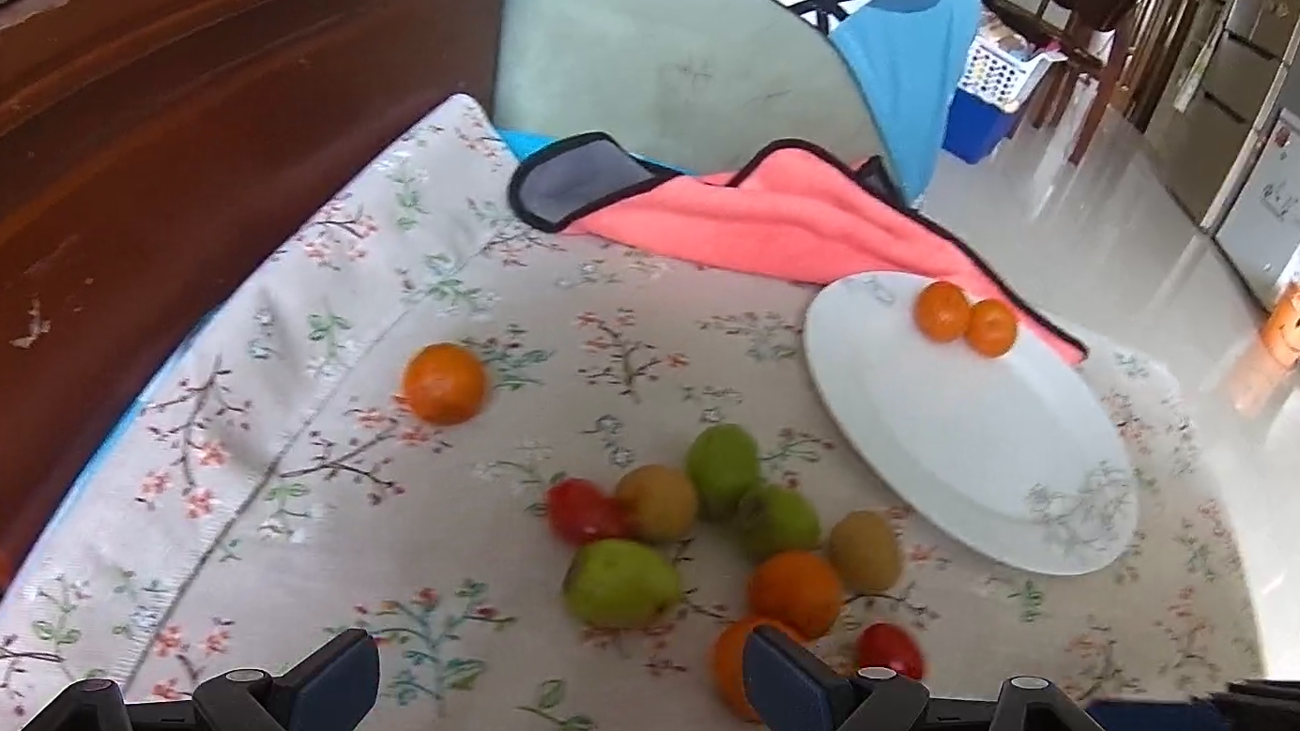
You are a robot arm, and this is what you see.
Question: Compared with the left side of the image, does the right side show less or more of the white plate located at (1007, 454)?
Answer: more

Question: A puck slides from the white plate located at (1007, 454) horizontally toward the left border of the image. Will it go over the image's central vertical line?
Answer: yes

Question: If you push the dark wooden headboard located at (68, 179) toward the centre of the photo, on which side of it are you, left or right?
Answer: left

